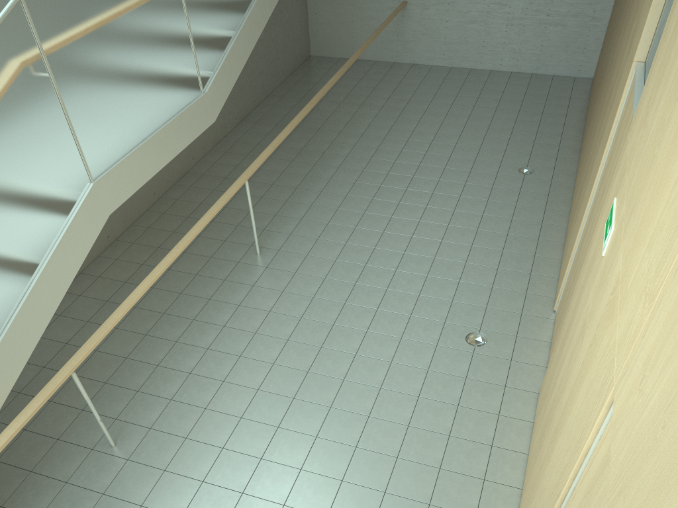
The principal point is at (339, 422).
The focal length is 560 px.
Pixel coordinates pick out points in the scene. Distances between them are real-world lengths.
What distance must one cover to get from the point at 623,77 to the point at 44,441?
5087 mm

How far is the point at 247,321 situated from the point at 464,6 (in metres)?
6.91

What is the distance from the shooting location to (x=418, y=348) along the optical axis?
4.95 m

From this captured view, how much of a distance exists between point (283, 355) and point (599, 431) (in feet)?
11.0

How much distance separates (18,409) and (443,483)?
3494 millimetres

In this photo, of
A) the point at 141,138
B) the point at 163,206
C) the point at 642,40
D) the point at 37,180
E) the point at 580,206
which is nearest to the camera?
the point at 37,180

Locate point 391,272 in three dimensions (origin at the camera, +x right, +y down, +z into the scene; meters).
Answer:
(0.53, -1.52, 5.68)

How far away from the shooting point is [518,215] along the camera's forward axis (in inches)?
247

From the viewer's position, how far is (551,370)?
13.2 feet

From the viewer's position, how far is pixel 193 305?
5.45m

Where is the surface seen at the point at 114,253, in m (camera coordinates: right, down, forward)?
(-2.43, -1.83, 6.09)

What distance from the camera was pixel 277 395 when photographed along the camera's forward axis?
4651 millimetres

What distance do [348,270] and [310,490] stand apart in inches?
105

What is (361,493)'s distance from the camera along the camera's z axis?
400 cm

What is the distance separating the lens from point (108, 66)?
3.59m

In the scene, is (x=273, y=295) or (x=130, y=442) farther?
(x=273, y=295)

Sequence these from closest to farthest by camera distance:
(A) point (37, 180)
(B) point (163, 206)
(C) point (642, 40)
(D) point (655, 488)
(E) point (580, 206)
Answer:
(D) point (655, 488) → (A) point (37, 180) → (C) point (642, 40) → (E) point (580, 206) → (B) point (163, 206)

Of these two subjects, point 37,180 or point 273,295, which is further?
point 273,295

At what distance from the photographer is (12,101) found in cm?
302

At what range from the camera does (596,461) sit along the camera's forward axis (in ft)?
6.42

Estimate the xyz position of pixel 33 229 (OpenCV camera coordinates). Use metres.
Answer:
(-1.81, -1.14, 3.34)

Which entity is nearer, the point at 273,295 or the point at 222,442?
the point at 222,442

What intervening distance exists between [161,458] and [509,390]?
2.80 m
